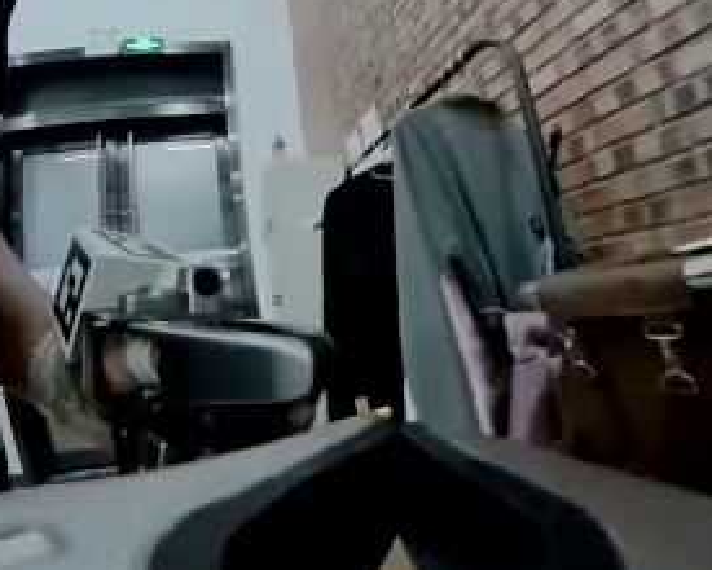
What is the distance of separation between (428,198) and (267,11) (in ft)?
11.368

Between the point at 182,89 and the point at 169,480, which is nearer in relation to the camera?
the point at 169,480

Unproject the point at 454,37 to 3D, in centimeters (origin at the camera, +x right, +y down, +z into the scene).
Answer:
(29.6, -76.7, 104.2)

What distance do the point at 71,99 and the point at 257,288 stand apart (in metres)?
2.208

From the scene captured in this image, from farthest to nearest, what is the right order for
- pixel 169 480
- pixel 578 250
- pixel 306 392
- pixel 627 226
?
pixel 578 250
pixel 627 226
pixel 306 392
pixel 169 480

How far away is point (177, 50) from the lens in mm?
2774

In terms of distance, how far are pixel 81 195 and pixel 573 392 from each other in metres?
3.494

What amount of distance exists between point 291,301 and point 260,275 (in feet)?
2.952

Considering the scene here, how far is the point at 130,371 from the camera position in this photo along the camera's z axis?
198mm

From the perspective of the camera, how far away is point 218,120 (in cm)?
302.0

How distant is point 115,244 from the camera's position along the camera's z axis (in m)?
0.225

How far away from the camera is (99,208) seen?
9.232 ft

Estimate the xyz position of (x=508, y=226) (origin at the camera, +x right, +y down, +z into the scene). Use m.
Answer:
(0.288, -0.107, 0.695)

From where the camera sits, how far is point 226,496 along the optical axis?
0.226ft

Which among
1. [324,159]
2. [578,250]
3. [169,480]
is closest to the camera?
[169,480]

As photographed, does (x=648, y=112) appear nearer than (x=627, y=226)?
Yes

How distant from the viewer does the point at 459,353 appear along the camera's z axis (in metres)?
0.533

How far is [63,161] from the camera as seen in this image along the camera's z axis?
8.927 ft

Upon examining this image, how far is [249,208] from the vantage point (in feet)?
9.824

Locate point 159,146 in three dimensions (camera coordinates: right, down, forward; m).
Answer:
(-1.634, -1.091, 2.941)

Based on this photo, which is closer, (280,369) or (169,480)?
(169,480)

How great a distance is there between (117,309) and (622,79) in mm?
852

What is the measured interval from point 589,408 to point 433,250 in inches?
12.03
